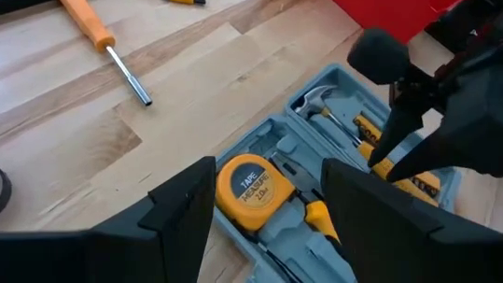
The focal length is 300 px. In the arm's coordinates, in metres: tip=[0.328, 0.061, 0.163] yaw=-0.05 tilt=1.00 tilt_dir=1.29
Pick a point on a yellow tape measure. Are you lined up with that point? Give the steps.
Yellow tape measure: pixel (251, 191)
Spot straight below the gripper: (189, 257)
Error right in the image ≈ 0.041 m
Error up in the image ≈ 0.047 m
Image right, in the arm's axes = (cos(yaw), sin(yaw)) = (cos(-0.05), sin(-0.05)) = (0.999, -0.050)
Image up, in the arm's axes = (-sin(yaw), cos(yaw)) = (0.050, 0.999)
Move = error right × image right + error up × image up = 0.041 × (0.999, -0.050) + 0.047 × (0.050, 0.999) = (0.043, 0.045) m
Target = tip + move = (0.328, 0.061) + (0.043, 0.045) = (0.371, 0.106) m
Distance to move = √(0.043² + 0.045²) = 0.062 m
Lined up (within 0.02 m)? 0.062 ≥ 0.02, so no
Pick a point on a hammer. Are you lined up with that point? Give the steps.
Hammer: pixel (316, 103)
Spot straight below the gripper: (189, 257)
Error right in the image ≈ 0.122 m
Error up in the image ≈ 0.164 m
Image right, in the arm's axes = (cos(yaw), sin(yaw)) = (cos(-0.05), sin(-0.05)) = (0.999, -0.050)
Image up, in the arm's axes = (-sin(yaw), cos(yaw)) = (0.050, 0.999)
Move = error right × image right + error up × image up = 0.122 × (0.999, -0.050) + 0.164 × (0.050, 0.999) = (0.130, 0.158) m
Target = tip + move = (0.328, 0.061) + (0.130, 0.158) = (0.458, 0.219) m
Distance to move = √(0.130² + 0.158²) = 0.205 m
Lined up (within 0.02 m)? 0.205 ≥ 0.02, so no
